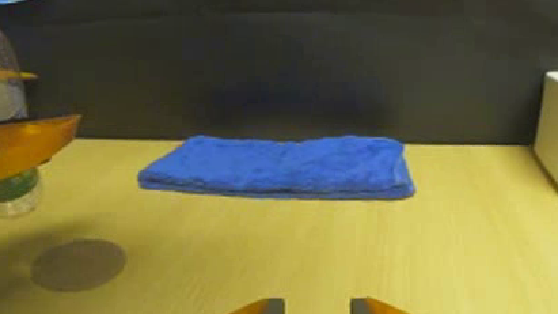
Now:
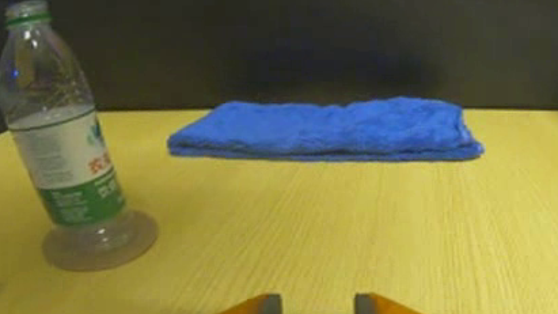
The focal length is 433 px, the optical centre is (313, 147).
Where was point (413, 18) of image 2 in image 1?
[362, 61]
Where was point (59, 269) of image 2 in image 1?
[40, 290]
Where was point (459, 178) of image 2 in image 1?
[390, 217]
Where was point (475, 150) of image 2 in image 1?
[407, 190]
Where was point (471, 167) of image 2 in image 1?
[403, 206]
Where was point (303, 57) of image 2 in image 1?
[261, 96]
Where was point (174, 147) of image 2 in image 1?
[143, 181]
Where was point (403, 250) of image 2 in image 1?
[326, 285]
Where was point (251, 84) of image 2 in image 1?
[215, 120]
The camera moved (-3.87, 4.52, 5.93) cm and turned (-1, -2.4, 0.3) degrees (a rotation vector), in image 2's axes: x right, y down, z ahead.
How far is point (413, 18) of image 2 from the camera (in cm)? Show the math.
Same point in image 1: (362, 61)
Lens distortion: too large to triangulate
Depth by eye ~ 54.9 cm
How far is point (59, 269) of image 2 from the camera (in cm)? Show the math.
Same point in image 1: (40, 290)
Lens distortion: too large to triangulate
Depth by eye ~ 28.3 cm
